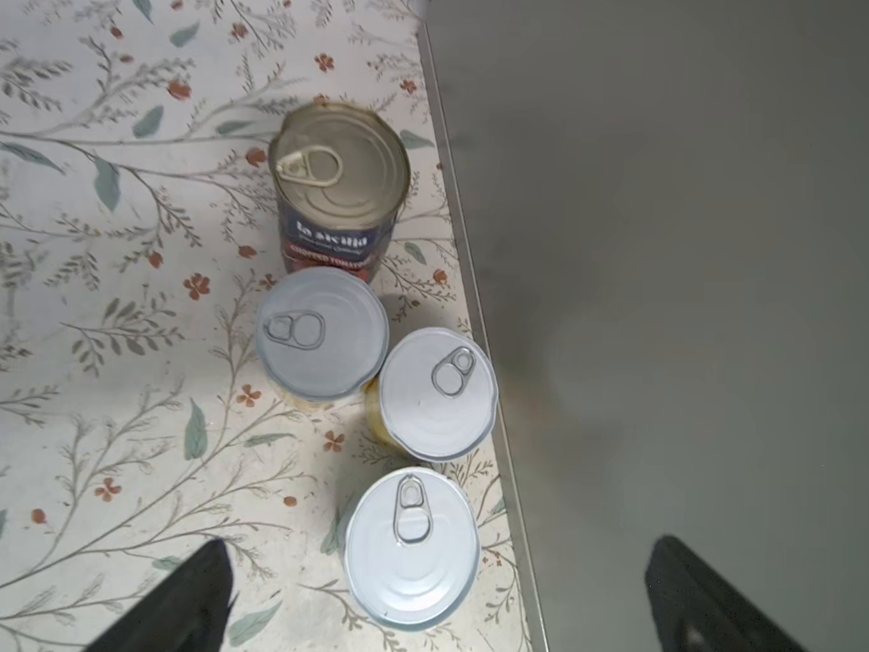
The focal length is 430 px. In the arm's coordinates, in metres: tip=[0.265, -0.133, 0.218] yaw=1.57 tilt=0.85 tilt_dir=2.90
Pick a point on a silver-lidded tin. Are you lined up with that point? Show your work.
Silver-lidded tin: at (321, 318)
Spot straight below the gripper: (362, 519)
Gap right in the image ≈ -0.030 m
Gap up in the image ≈ 0.101 m
Image right, in the arm's axes = (cos(yaw), sin(yaw)) = (cos(1.57), sin(1.57)) = (0.001, 1.000)
Image up, in the arm's axes = (-sin(yaw), cos(yaw)) = (-1.000, 0.001)
Move = gap right × image right + gap up × image up = -0.030 × (0.001, 1.000) + 0.101 × (-1.000, 0.001) = (-0.101, -0.030) m
Target = tip + move = (0.265, -0.133) + (-0.101, -0.030) = (0.164, -0.163) m
Distance to move = √((-0.101)² + (-0.030)²) = 0.105 m
Lined up (within 0.02 m)? 0.105 ≥ 0.02, so no
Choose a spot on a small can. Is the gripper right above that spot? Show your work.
Small can: at (339, 159)
Spot straight below the gripper: (362, 519)
Gap right in the image ≈ -0.028 m
Gap up in the image ≈ 0.169 m
Image right, in the arm's axes = (cos(yaw), sin(yaw)) = (cos(1.57), sin(1.57)) = (0.001, 1.000)
Image up, in the arm's axes = (-sin(yaw), cos(yaw)) = (-1.000, 0.001)
Move = gap right × image right + gap up × image up = -0.028 × (0.001, 1.000) + 0.169 × (-1.000, 0.001) = (-0.169, -0.028) m
Target = tip + move = (0.265, -0.133) + (-0.169, -0.028) = (0.096, -0.161) m
Distance to move = √((-0.169)² + (-0.028)²) = 0.171 m
Lined up (within 0.02 m)? 0.171 ≥ 0.02, so no
